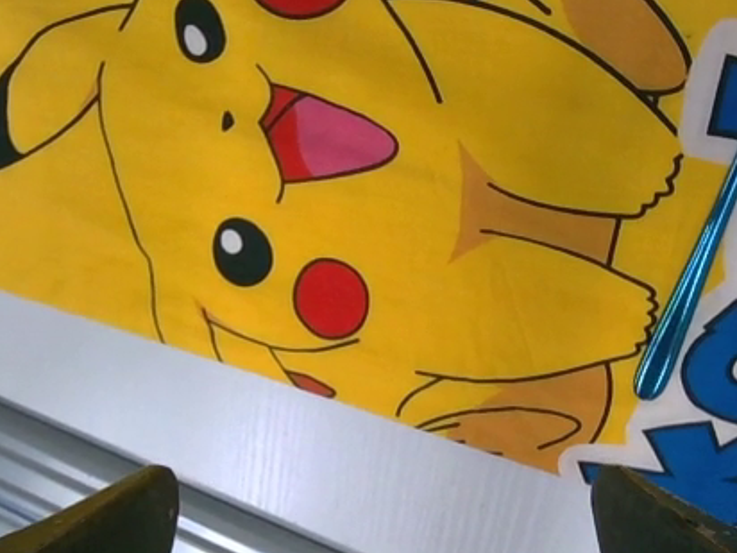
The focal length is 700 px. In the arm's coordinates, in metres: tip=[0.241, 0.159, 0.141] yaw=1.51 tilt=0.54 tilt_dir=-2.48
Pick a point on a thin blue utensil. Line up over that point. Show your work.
Thin blue utensil: at (664, 346)
Going straight down, the gripper lands at: (512, 289)
Offset right in the picture ~ 0.054 m
Offset up in the picture ~ -0.012 m
Picture right, in the arm's axes = (cos(yaw), sin(yaw)) = (cos(1.51), sin(1.51)) = (0.061, 0.998)
Picture up, in the arm's axes = (-sin(yaw), cos(yaw)) = (-0.998, 0.061)
Move = offset right * picture right + offset up * picture up = 0.054 * (0.061, 0.998) + (-0.012) * (-0.998, 0.061) = (0.015, 0.053) m
Goal = tip + move = (0.241, 0.159) + (0.015, 0.053) = (0.256, 0.212) m
Length of the move = sqrt(0.015**2 + 0.053**2) = 0.055 m
Lined up to begin with (within 0.02 m)? 0.055 >= 0.02, so no
